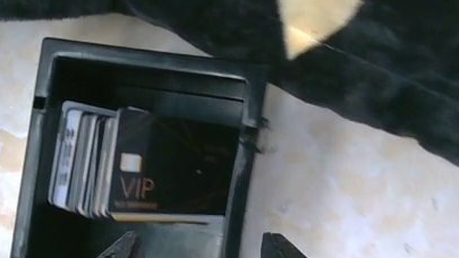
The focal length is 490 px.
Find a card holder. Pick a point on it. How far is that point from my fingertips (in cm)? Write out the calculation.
Where the fingertips would meet: pixel (203, 240), depth ≈ 14.9 cm
Card holder: pixel (218, 84), depth ≈ 25.9 cm
Ahead = object depth - fingertip depth = 25.9 - 14.9 = 11.0 cm
Right of the fingertips ≈ 0.5 cm
Down from the fingertips ≈ -6.7 cm
Straight-line distance = sqrt(ahead^2 + right^2 + down^2) = sqrt(11.0^2 + 0.5^2 + (-6.7)^2) = 12.9 cm
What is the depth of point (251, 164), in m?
0.240
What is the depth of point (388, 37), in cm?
22.5
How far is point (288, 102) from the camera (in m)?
0.314
